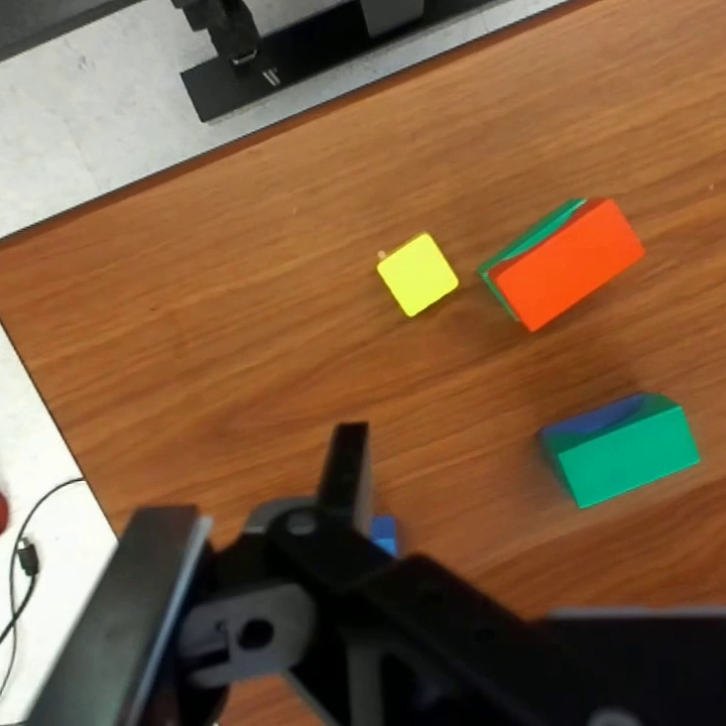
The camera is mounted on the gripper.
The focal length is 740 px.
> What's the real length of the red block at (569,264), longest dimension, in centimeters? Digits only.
6.0
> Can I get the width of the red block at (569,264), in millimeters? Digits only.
31
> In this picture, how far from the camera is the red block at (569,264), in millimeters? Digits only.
324
